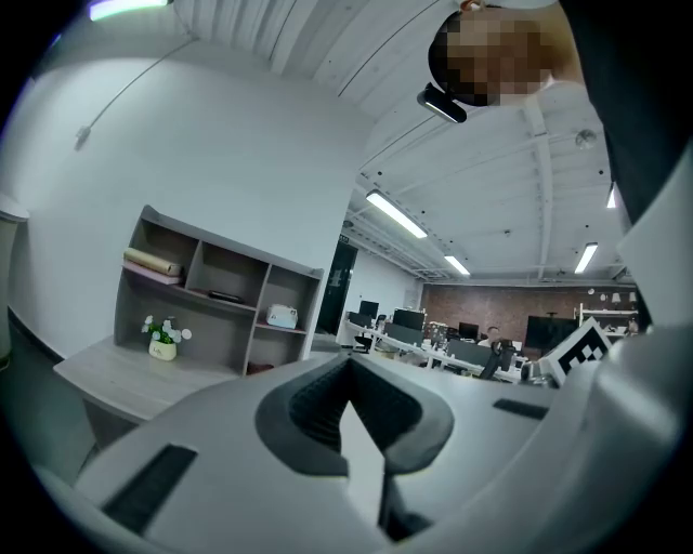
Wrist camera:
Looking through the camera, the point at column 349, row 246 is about 4.21m away.
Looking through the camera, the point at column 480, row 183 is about 1.45m away.
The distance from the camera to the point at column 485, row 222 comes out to 2.05m.
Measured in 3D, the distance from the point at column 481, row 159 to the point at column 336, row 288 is 3.74m.
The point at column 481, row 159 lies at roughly 1.16m from the camera.
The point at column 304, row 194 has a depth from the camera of 0.85m.
